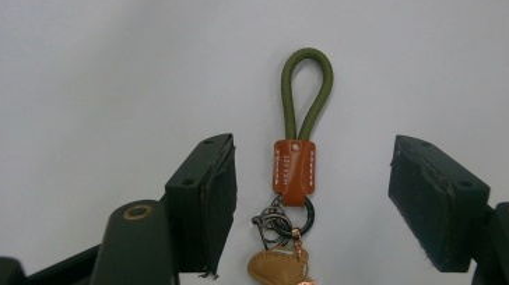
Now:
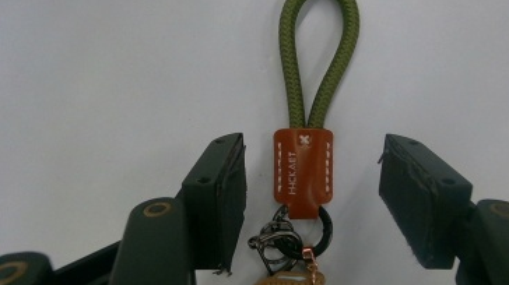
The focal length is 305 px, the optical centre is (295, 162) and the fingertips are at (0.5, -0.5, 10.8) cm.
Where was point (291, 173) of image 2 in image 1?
[285, 170]
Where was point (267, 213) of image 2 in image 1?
[267, 199]
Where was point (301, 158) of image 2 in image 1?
[293, 160]
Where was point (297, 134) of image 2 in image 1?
[290, 143]
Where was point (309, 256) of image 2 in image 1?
[297, 235]
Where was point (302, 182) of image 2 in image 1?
[293, 177]
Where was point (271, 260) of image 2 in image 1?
[268, 240]
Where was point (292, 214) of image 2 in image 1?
[285, 202]
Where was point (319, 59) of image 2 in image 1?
[307, 99]
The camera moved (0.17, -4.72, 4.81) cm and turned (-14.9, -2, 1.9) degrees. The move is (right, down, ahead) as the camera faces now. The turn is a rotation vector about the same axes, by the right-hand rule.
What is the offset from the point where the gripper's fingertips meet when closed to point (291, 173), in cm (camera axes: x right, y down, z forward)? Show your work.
Match in image 1: (285, 170)
Lens distortion: small
Without the rotation = (285, 170) rotated by (14.9, 2, -1.9) degrees = (295, 90)
Shift in y = 90 − 173 = -83 px
Pixels from centre = 90 − 162 = -72 px
Depth = (focal length × move down − pixels from centre × move ahead) ÷ shift = (305 × (-4.72) − (-72) × 4.81) ÷ (-83) = (-1439.6 − (-346.32)) ÷ (-83) = -1093.28 ÷ (-83) = 13.2 cm
Right of the camera = (x − centre x) × depth ÷ focal length = (291 − 295) × 13.2 ÷ 305 = -0.2 cm
Down from the camera = (y − centre y) × depth ÷ focal length = (173 − 162) × 13.2 ÷ 305 = 0.5 cm
From the fingertips = (right, down, depth) − fingertips = (-0.2, 0.5, 13.2) − (0.5, -0.5, 10.8) = (-0.7, 1.0, 2.4) cm
Would the fingertips close on that exact spot? no
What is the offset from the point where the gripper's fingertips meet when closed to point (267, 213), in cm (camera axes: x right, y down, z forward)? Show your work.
Match in image 1: (267, 199)
Lens distortion: small
Without the rotation = (267, 199) rotated by (14.9, 2, -1.9) degrees = (278, 120)
Shift in y = 120 − 213 = -93 px
Pixels from centre = 120 − 162 = -42 px
Depth = (focal length × move down − pixels from centre × move ahead) ÷ shift = (305 × (-4.72) − (-42) × 4.81) ÷ (-93) = (-1439.6 − (-202.02)) ÷ (-93) = -1237.58 ÷ (-93) = 13.3 cm
Right of the camera = (x − centre x) × depth ÷ focal length = (267 − 295) × 13.3 ÷ 305 = -1.2 cm
Down from the camera = (y − centre y) × depth ÷ focal length = (213 − 162) × 13.3 ÷ 305 = 2.2 cm
From the fingertips = (right, down, depth) − fingertips = (-1.2, 2.2, 13.3) − (0.5, -0.5, 10.8) = (-1.7, 2.7, 2.5) cm
Would the fingertips close on that exact spot? no
